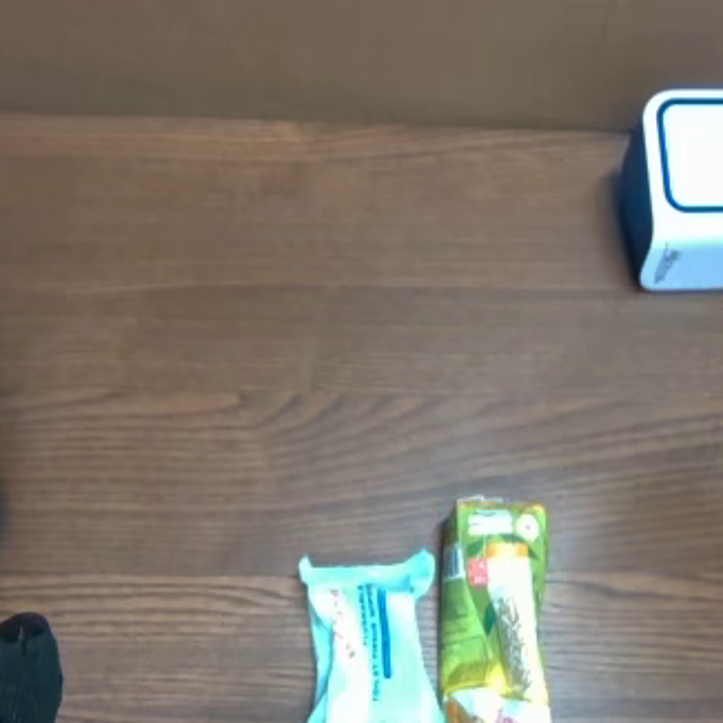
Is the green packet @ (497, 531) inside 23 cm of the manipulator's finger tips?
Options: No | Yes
No
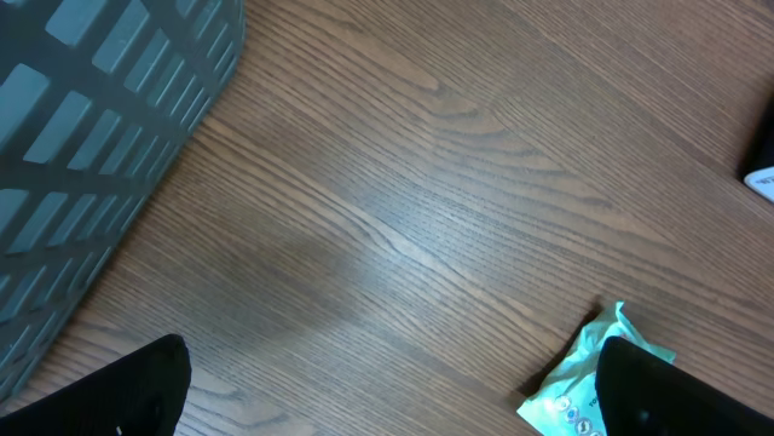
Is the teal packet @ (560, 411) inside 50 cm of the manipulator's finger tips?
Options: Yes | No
Yes
